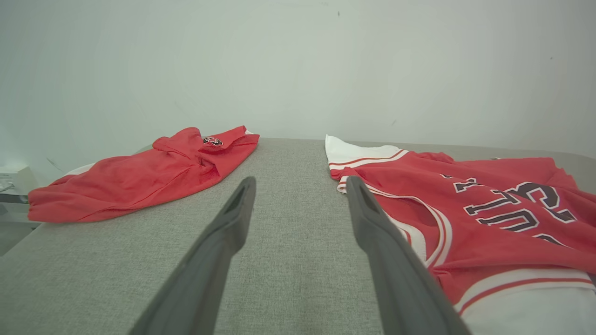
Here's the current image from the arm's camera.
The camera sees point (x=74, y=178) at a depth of 277 mm.
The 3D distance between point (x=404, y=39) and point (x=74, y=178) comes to 672 mm.
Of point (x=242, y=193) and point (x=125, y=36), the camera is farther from point (x=125, y=36).
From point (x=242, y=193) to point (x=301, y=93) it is 531 mm.
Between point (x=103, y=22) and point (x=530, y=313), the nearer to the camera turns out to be point (x=530, y=313).
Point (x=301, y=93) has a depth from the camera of 589 mm.
